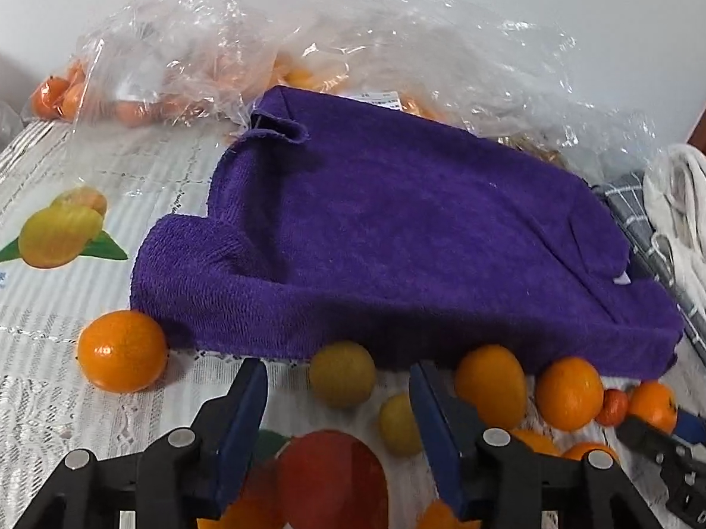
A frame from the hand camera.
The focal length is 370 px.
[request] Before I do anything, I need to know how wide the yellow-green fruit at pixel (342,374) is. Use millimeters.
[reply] 27 millimeters
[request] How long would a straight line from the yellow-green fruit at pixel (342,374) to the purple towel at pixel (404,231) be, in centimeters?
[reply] 11.9 centimeters
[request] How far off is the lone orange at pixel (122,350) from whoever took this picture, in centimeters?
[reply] 11.2 centimeters
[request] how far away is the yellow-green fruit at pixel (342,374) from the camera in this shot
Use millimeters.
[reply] 134 millimeters
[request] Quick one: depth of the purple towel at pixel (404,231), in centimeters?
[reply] 22.5 centimeters
